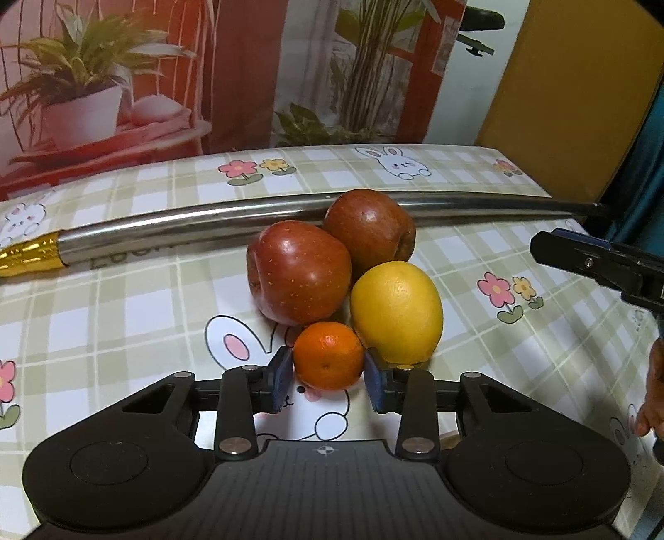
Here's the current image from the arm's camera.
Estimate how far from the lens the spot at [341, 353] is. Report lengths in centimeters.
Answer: Estimated at 13.8 centimeters.
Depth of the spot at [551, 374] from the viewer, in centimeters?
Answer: Close to 19.5 centimeters.
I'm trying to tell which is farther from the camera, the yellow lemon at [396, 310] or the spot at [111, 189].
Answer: That's the spot at [111, 189].
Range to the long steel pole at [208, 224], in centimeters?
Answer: Close to 21.0 centimeters.
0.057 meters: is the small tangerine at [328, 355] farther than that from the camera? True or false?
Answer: true
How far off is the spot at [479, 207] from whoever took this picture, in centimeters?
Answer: The depth is 29.8 centimeters.
